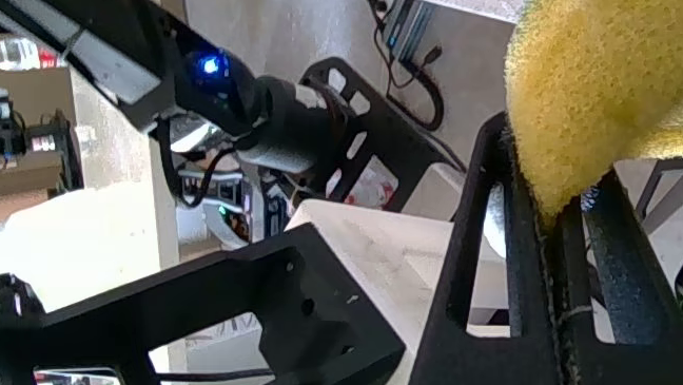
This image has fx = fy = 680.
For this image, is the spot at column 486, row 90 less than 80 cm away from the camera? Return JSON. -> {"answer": false}
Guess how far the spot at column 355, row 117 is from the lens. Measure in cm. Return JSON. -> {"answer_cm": 68.9}
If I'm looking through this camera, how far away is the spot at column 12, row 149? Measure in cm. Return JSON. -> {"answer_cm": 232.7}
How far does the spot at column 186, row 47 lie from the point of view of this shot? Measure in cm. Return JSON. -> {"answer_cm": 56.8}
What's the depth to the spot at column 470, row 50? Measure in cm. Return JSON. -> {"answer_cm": 181.7}
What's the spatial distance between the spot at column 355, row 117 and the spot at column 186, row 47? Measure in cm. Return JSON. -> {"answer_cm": 18.7}
